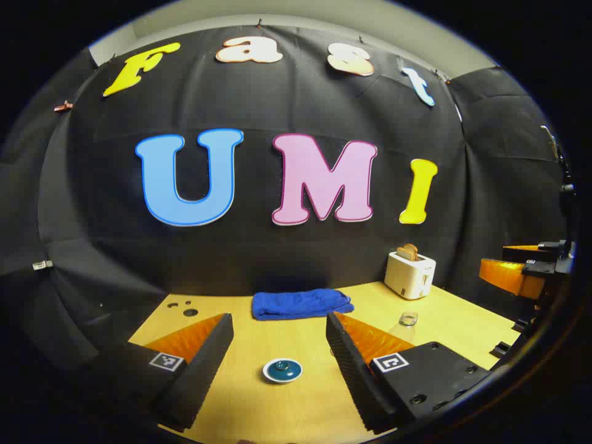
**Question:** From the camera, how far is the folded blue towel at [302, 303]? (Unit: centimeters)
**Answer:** Approximately 62.9 cm

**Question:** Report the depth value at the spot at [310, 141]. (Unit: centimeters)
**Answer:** Approximately 54.1 cm

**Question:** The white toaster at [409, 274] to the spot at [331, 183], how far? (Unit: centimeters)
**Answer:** Approximately 44.3 cm

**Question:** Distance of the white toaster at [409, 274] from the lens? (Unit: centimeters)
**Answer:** Approximately 57.9 cm

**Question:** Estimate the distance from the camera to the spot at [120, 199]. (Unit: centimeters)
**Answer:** Approximately 43.9 cm

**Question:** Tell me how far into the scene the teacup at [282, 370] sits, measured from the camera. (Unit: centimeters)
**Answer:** Approximately 27.3 cm

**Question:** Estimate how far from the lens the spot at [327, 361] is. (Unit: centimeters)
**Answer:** Approximately 34.8 cm

